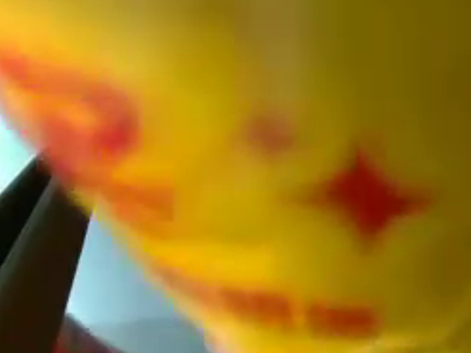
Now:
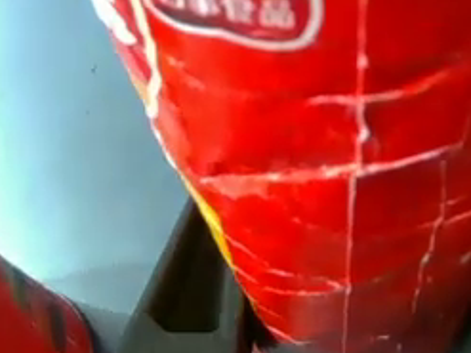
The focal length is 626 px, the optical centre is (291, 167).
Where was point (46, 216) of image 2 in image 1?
[102, 267]
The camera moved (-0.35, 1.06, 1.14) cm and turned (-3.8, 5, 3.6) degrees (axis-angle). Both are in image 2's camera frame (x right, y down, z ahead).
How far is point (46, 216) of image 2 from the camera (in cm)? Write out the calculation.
Same point in image 1: (102, 267)
Lens distortion: small
With the camera's turn undone = (102, 267) rotated by (3.8, -5, -3.6) degrees = (48, 241)
Parallax in y = 241 - 216 = 25 px
Pixels from centre = 241 - 167 = 74 px
Depth = (focal length * move down - pixels from centre * move ahead) / parallax = (626 * 1.06 - 74 * 1.14) / 25 = (663.56 - 84.36) / 25 = 579.2 / 25 = 23.2 cm
